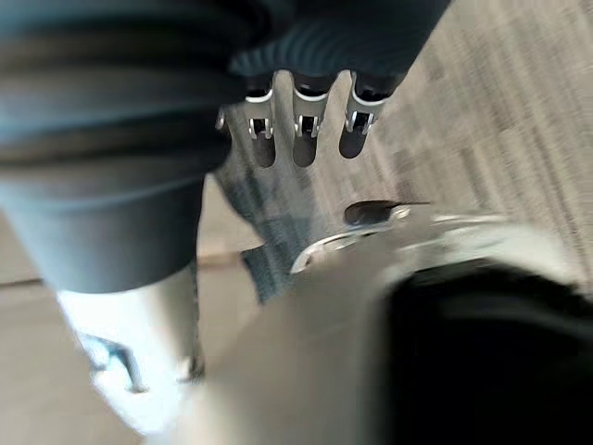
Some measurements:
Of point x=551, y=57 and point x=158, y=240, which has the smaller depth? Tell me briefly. Weighing point x=551, y=57 against point x=158, y=240 for camera distance, the nearer is point x=158, y=240.
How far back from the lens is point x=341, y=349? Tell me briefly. From the viewpoint of this photo, point x=341, y=349 is 0.102 metres away.
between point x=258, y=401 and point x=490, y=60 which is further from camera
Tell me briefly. Of point x=258, y=401 and point x=490, y=60, the more remote from the camera is point x=490, y=60.
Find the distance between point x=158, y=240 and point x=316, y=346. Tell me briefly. The distance from point x=158, y=240 to point x=316, y=346 is 0.069 metres.
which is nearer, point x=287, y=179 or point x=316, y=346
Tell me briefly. For point x=287, y=179 versus point x=316, y=346, closer to the camera is point x=316, y=346.
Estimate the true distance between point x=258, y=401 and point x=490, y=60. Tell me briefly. The 3D distance between point x=258, y=401 and point x=490, y=60 comes to 0.666 metres.
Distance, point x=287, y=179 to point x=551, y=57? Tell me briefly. In the real scene, point x=287, y=179 and point x=551, y=57 are separated by 0.530 metres, point to point.
